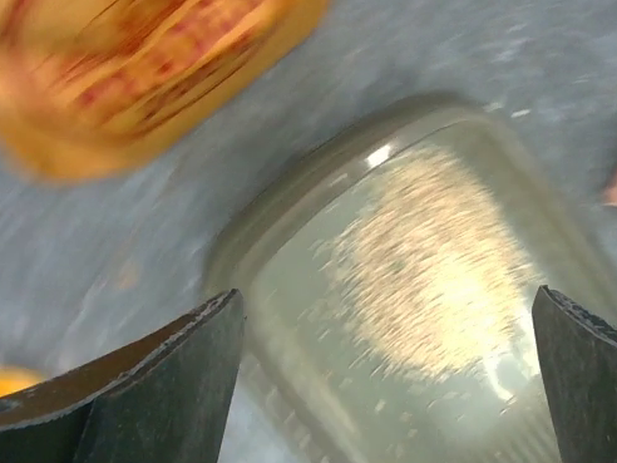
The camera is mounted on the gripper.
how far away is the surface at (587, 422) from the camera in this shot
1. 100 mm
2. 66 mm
1
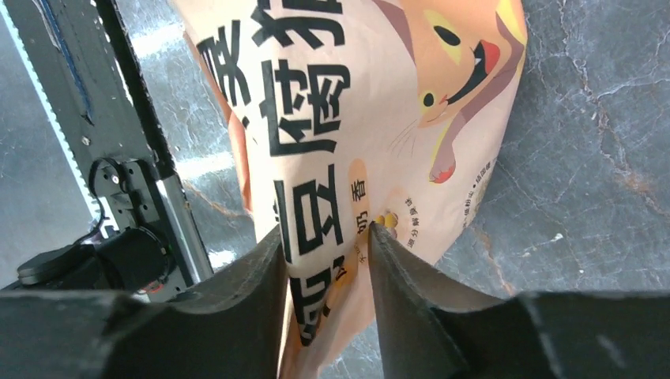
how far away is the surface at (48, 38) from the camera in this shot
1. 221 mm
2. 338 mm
2
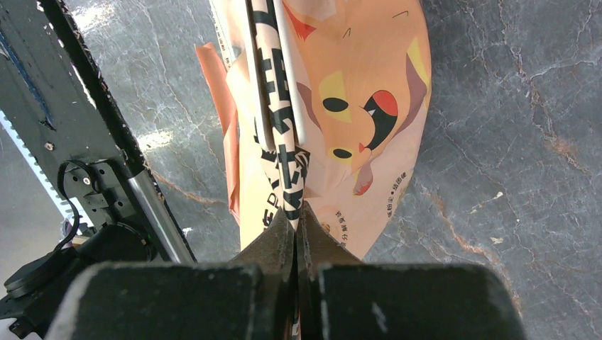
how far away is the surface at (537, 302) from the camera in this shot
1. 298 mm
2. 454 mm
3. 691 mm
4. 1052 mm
1
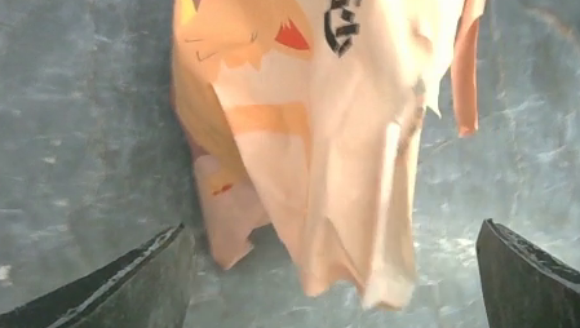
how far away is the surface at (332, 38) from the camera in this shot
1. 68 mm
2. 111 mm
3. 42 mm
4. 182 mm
4
